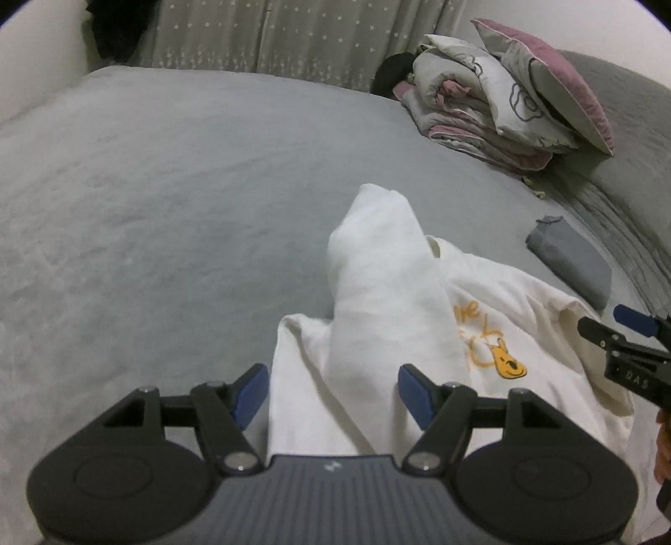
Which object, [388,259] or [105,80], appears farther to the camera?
[105,80]

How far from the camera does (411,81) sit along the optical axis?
1392 millimetres

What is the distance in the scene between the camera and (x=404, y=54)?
1.460 meters

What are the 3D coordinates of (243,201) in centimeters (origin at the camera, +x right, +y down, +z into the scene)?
(-10.9, -11.8, 36.5)

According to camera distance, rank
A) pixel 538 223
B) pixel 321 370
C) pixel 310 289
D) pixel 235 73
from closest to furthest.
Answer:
pixel 321 370, pixel 310 289, pixel 538 223, pixel 235 73

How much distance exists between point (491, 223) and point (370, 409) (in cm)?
47.7

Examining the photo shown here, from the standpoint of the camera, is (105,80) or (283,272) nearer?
(283,272)

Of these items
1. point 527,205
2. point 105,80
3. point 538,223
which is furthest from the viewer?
point 105,80

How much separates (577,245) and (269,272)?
22.71 inches

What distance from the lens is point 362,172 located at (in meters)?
0.510

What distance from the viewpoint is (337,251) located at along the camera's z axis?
0.206 meters

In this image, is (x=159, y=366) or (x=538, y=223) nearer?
(x=159, y=366)

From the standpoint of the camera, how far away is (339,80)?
6.212 ft

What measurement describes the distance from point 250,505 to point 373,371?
0.134 meters

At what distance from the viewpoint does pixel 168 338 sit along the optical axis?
217 mm

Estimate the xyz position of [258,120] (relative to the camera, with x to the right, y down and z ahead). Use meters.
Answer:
(-0.162, -0.388, 0.600)

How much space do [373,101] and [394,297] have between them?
121.6cm

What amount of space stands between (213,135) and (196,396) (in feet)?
1.799

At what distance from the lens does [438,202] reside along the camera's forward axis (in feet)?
1.676

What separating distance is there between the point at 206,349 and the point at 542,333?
0.349 metres

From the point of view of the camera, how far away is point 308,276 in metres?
0.302

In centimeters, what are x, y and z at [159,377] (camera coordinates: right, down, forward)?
(-12.2, 5.6, 19.4)

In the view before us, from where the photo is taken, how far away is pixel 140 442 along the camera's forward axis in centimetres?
5.9
